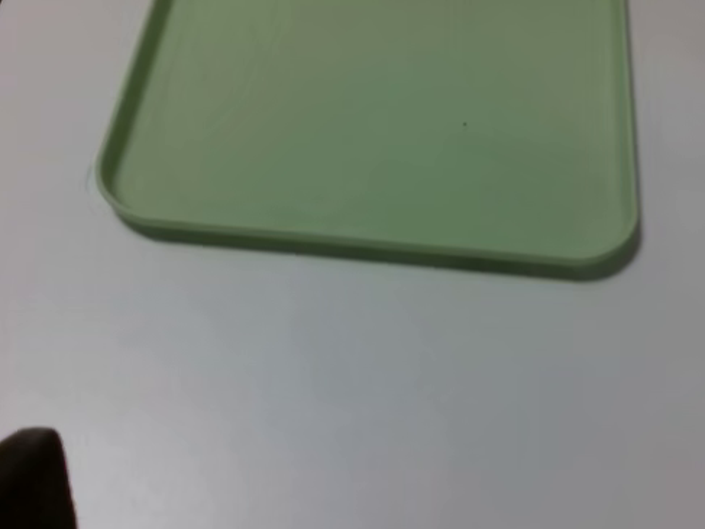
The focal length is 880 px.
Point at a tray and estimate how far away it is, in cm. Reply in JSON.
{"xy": [361, 244], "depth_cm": 42.2}
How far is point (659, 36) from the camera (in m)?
0.507
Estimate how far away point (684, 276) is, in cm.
42.1
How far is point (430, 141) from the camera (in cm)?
46.0
